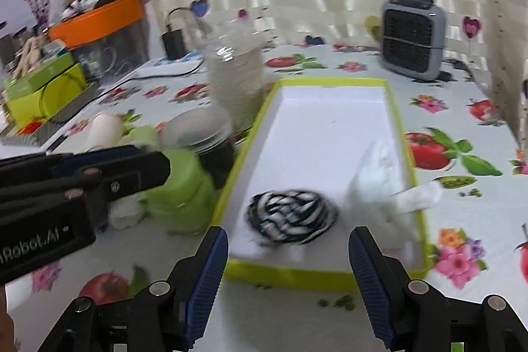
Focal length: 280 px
With the white sock roll at pixel <383, 190> as reference, answer right or left: where is the black-and-white striped sock roll at pixel <292, 215> in the image?

Left.

If the green-rimmed white tray at pixel <324, 274> had to go to where the white sock roll at pixel <383, 190> is, what would the move be in the camera's left/right, up/down and forward/back directions?

Right by 4.2 centimeters; up by 5.1 centimeters; forward by 1.7 centimeters.

To get to the black-and-white striped sock roll at pixel <292, 215>, what vertical direction in the photo does the green-rimmed white tray at pixel <324, 274> need to move in?

Up.

